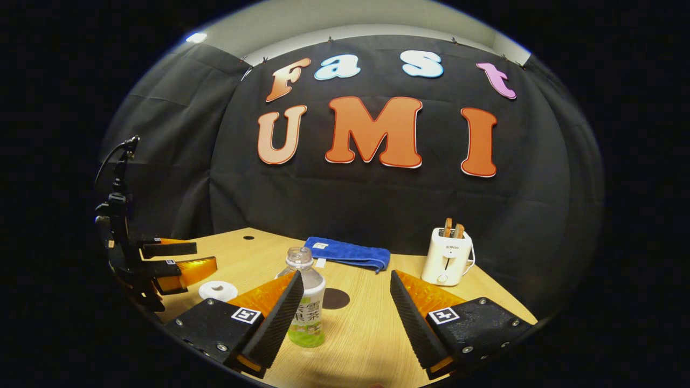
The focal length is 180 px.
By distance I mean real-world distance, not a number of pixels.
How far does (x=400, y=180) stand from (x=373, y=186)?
3.70 inches

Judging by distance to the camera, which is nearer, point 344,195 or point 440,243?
point 440,243

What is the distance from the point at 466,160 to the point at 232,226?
1.10 meters

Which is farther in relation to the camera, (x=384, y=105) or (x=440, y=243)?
(x=384, y=105)

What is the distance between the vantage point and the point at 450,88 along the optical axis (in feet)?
1.43

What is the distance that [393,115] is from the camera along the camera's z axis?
52.2 cm

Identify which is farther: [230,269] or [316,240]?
[316,240]

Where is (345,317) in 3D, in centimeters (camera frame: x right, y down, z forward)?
(-0.2, 26.7, 26.7)

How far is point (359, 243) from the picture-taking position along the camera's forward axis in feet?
2.09

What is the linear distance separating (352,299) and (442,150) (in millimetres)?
559

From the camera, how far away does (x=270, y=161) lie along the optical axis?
2.300ft

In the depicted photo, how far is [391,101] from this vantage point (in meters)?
0.52

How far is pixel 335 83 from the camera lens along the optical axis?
0.58 metres

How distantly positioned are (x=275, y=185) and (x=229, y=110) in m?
0.73

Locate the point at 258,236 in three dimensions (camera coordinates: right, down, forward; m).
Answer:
(-0.391, 0.191, 0.677)

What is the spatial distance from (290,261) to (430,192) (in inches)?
19.93

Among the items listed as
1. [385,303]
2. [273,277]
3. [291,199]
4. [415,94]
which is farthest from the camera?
[291,199]

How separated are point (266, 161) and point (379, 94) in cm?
57.9

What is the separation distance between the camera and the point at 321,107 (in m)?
0.60

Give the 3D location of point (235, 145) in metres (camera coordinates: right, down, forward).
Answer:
(-0.610, -0.332, 0.761)

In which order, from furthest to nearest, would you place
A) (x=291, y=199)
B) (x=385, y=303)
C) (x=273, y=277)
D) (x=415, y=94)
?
(x=291, y=199), (x=415, y=94), (x=273, y=277), (x=385, y=303)

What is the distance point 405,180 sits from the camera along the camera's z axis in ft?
1.80

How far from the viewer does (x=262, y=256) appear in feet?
1.64
